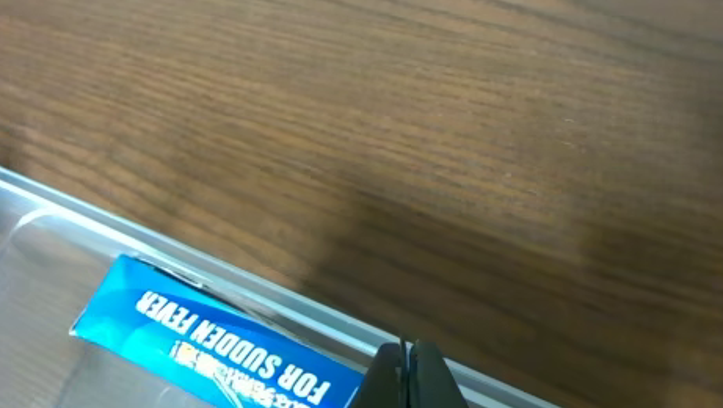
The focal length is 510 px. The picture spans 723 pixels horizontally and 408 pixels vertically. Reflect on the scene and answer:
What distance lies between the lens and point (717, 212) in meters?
0.204

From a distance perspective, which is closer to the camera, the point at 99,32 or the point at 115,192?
the point at 115,192

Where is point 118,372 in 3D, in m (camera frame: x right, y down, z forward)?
(-0.117, 0.082, 0.259)

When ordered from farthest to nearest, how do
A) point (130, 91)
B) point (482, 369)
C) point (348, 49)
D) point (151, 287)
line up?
point (130, 91) → point (348, 49) → point (482, 369) → point (151, 287)

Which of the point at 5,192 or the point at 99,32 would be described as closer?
the point at 5,192

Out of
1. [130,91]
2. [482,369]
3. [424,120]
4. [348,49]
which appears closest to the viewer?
[482,369]

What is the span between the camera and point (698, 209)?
206mm

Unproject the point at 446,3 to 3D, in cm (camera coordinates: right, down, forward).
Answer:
(4.8, -11.2, 27.9)

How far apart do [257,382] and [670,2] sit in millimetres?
259

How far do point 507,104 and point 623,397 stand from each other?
0.463 feet

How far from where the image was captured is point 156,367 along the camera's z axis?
132 mm

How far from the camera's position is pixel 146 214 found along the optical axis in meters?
0.287

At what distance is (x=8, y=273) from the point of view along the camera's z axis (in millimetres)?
300

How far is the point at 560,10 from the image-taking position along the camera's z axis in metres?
0.257

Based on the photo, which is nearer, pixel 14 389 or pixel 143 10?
pixel 14 389

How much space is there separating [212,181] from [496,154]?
0.151 metres

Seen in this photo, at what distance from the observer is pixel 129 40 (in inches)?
13.31

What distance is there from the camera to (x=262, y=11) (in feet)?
1.033

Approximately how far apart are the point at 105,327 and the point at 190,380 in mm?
31

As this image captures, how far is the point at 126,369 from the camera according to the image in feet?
0.848

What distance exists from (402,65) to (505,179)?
0.286ft

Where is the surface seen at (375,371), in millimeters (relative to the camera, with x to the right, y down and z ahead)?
(2, 26, 79)

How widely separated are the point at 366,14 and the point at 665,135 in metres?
0.172
